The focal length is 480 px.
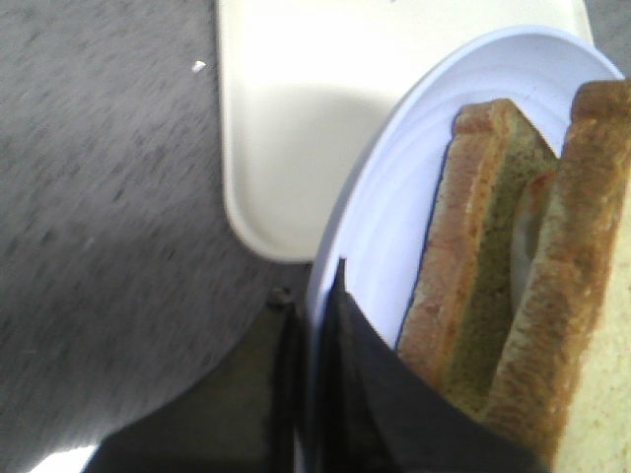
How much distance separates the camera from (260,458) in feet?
0.179

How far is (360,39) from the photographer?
0.324 m

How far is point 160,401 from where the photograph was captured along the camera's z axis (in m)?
0.211

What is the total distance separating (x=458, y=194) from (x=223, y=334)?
132 millimetres

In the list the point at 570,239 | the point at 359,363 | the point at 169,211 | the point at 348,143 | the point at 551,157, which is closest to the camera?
the point at 359,363

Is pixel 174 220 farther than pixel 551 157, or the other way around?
pixel 174 220

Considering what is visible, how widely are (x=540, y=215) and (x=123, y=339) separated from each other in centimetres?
17.3

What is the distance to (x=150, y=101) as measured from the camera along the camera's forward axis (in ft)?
0.793

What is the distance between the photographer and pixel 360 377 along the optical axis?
7.9 cm

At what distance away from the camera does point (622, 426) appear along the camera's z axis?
0.136m

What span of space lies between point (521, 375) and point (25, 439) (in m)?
0.179

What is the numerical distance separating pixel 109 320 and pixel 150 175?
69mm

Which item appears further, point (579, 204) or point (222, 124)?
point (222, 124)

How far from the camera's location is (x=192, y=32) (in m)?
0.262

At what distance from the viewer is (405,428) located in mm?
65

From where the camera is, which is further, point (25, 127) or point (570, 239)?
point (25, 127)

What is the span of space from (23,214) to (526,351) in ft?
0.642

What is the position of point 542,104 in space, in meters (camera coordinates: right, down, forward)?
(0.091, -0.044, 0.197)

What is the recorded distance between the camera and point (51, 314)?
19.9 centimetres

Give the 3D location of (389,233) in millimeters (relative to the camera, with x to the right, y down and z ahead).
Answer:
(25, 6, 163)

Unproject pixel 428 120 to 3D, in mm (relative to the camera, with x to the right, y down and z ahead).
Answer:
(38, -32, 164)

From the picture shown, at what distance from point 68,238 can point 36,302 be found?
0.093 ft

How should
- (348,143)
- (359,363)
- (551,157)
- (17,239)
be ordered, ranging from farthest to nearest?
(348,143) → (17,239) → (551,157) → (359,363)
